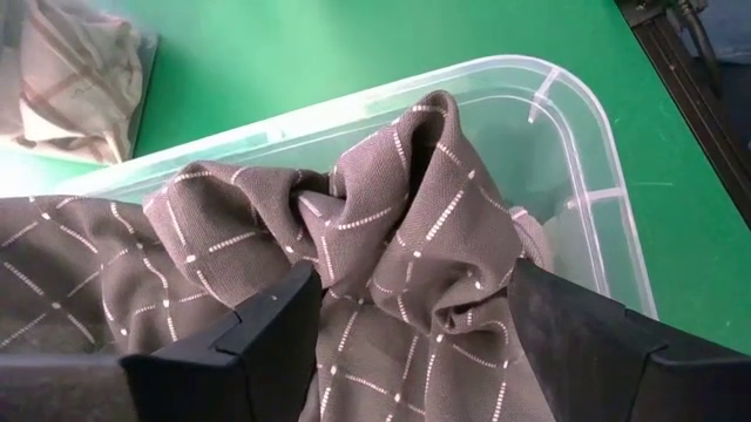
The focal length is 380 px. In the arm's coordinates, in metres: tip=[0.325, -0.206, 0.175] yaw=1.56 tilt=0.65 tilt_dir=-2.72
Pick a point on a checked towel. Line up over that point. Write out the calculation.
Checked towel: at (399, 223)
Spot straight below the gripper: (436, 287)
Error right in the image: about -0.010 m
Error up in the image: about 0.023 m
Image right, in the arm's axes = (cos(yaw), sin(yaw)) = (cos(1.56), sin(1.56)) = (0.011, 1.000)
Image up, in the arm's axes = (-sin(yaw), cos(yaw)) = (-1.000, 0.011)
Move = error right * image right + error up * image up = -0.010 * (0.011, 1.000) + 0.023 * (-1.000, 0.011) = (-0.023, -0.010) m
New position = tip + move = (0.325, -0.206) + (-0.023, -0.010) = (0.302, -0.216) m
Length of the move = sqrt((-0.023)^2 + (-0.010)^2) = 0.025 m
Lined up before moving (within 0.02 m)? 0.025 >= 0.02, so no
